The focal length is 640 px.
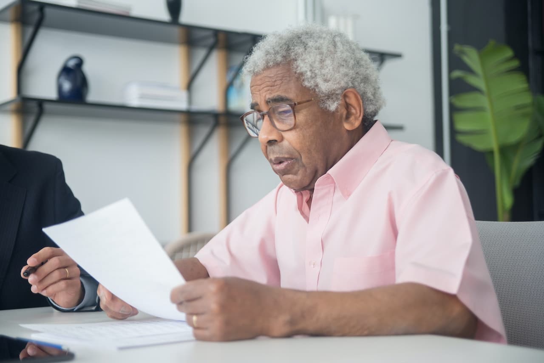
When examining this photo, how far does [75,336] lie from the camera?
3.01ft

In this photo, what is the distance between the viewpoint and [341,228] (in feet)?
3.86

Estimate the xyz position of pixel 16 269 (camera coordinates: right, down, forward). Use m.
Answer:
(-0.63, 0.22, 1.56)

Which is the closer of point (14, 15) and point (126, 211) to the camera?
point (126, 211)

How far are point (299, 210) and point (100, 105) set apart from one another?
1.61 metres

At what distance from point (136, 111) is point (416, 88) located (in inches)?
73.3

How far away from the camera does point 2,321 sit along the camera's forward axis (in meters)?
1.15

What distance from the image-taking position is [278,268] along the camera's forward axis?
4.61ft

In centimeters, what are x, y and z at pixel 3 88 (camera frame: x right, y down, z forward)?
(-117, -41, 277)

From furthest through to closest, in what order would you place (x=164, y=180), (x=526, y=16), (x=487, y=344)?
(x=526, y=16)
(x=164, y=180)
(x=487, y=344)

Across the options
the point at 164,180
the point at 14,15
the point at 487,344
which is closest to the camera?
the point at 487,344

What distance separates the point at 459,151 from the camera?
3814 millimetres

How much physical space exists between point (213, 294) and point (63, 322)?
17.6 inches

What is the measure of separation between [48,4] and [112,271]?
1.93 meters

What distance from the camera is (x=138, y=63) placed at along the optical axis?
10.2 feet

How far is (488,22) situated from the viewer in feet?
12.3

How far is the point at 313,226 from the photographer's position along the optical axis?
124cm

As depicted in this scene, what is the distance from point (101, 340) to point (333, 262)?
47cm

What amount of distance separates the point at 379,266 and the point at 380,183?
0.15 m

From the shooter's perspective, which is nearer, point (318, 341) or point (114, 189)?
point (318, 341)

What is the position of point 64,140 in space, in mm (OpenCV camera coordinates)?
(-942, -185, 2887)

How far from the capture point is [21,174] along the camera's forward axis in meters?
1.67

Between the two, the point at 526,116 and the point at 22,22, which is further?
the point at 526,116
